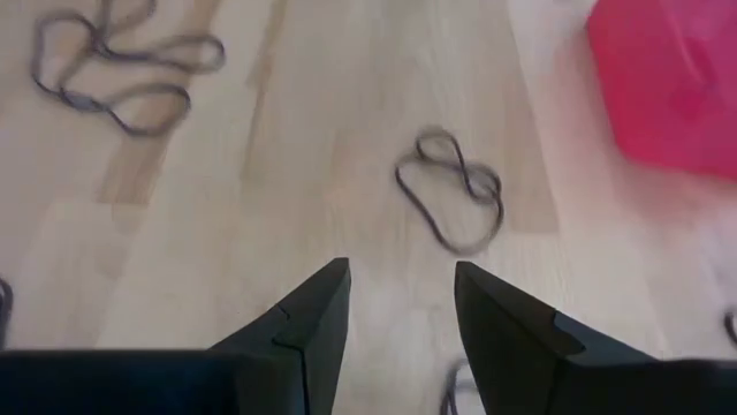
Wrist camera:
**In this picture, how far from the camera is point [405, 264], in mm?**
~201 millimetres

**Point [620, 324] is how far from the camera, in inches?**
~7.9 inches

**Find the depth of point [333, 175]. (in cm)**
~22.1 centimetres

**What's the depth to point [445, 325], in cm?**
~18.8 centimetres

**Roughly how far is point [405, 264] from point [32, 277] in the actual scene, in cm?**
~17.9 centimetres

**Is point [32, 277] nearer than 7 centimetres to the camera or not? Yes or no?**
no

